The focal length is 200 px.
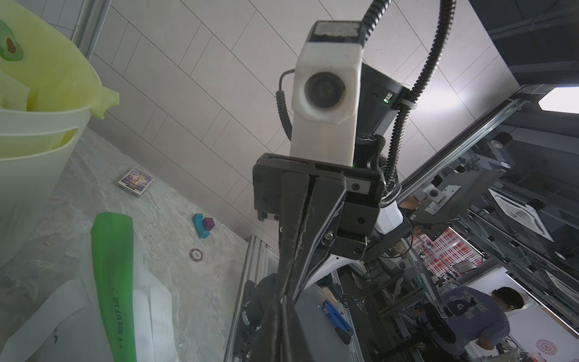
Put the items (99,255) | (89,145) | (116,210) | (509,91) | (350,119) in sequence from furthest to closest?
(509,91) > (89,145) > (116,210) > (99,255) > (350,119)

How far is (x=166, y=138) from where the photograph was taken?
66.9 centimetres

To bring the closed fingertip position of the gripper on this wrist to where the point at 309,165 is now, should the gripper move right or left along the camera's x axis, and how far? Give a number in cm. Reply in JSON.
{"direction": "right", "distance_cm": 2.3}

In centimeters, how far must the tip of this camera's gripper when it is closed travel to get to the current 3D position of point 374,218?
11.4

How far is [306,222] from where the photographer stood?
0.443 ft

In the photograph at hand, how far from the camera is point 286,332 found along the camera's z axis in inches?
2.74

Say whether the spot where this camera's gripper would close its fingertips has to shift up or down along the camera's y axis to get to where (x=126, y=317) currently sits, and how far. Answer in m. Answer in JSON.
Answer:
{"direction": "down", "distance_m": 0.047}

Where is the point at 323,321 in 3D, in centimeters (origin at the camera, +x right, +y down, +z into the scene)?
(16.0, 46.2, 75.9)

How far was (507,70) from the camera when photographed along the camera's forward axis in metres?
0.576

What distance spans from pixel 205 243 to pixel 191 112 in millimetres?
385

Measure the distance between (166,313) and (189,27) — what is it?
0.638 m

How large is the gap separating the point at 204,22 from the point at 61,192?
51.3 centimetres

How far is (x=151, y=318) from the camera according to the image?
263mm

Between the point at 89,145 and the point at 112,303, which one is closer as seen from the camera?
the point at 112,303

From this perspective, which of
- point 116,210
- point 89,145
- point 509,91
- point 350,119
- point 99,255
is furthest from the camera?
point 509,91

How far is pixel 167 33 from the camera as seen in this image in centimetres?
55.2

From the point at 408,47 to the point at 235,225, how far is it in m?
0.780

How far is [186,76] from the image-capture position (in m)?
0.594

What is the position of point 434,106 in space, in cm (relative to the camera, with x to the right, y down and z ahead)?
(47.2, -24.2, 62.1)

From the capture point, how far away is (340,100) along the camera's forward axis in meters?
0.135

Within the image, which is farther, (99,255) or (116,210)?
(116,210)

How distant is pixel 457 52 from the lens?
0.562 meters

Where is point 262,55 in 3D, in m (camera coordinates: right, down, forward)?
(-0.054, -0.356, 0.573)

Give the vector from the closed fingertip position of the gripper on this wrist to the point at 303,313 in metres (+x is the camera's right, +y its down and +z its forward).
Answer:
(0.079, 0.356, 0.616)

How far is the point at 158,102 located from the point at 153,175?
21.6 centimetres

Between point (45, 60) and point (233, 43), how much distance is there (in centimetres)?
40.1
